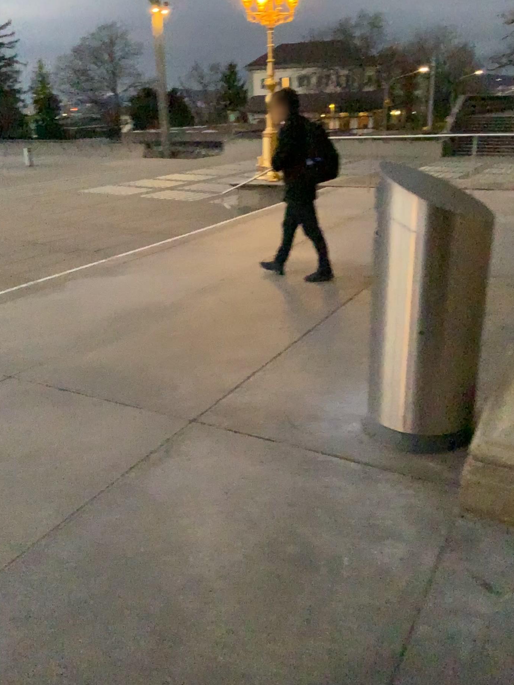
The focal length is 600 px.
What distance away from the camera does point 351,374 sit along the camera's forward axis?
3.66 m

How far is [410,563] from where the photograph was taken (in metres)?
2.13

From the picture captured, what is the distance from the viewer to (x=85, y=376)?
3.76 meters

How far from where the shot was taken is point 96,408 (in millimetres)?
3350

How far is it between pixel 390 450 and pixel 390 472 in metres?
0.19

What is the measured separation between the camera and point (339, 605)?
196cm

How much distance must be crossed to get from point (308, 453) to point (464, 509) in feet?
2.48

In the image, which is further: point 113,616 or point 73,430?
point 73,430

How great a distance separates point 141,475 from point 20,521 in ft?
1.74

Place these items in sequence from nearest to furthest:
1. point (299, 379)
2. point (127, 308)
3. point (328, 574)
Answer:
point (328, 574), point (299, 379), point (127, 308)

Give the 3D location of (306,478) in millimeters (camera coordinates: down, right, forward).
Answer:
(599, 215, 2647)

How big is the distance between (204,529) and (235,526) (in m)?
0.12

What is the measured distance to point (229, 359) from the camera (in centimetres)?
392

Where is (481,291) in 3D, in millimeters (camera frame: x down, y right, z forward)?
(-210, 931, 2496)

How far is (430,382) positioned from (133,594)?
1.51 meters

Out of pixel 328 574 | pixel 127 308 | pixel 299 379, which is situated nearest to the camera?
pixel 328 574

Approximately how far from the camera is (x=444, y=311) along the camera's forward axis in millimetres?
2543

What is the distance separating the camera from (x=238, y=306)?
4.90 m

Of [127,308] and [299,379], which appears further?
[127,308]

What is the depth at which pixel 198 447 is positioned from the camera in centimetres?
292

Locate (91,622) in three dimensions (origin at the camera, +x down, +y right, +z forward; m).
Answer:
(0.90, -0.53, 1.93)

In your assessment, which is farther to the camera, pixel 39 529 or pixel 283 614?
pixel 39 529

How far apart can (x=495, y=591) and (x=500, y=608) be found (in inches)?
2.8
